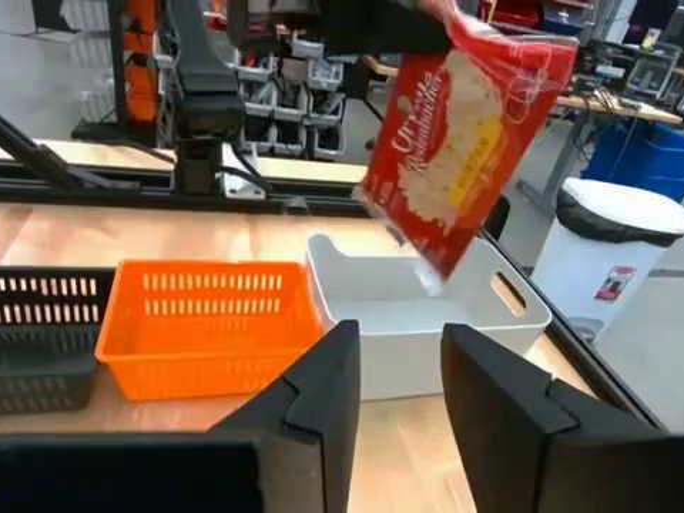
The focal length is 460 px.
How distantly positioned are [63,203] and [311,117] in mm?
1667

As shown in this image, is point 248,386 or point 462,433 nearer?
point 462,433

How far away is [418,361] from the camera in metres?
0.351

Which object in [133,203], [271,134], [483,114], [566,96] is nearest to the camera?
[483,114]

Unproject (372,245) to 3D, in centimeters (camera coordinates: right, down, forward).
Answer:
(3.8, -1.3, 56.8)

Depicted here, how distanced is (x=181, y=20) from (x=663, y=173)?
9.510 feet

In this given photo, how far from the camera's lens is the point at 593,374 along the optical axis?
427mm

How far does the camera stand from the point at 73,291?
366 mm

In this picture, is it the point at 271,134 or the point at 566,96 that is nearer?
the point at 271,134

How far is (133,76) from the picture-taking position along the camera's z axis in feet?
7.870

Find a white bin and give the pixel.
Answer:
[394,321]

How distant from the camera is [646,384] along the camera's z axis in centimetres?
171.2

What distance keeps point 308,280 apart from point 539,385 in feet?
1.083

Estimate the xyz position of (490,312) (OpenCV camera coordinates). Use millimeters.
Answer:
(146, 55, 447)

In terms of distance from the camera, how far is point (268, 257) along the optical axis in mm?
510

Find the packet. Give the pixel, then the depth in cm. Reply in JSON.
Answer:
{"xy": [468, 136], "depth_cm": 25.0}

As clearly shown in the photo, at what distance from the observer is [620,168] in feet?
8.693

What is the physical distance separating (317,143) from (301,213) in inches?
65.67

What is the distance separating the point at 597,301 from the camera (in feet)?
5.433
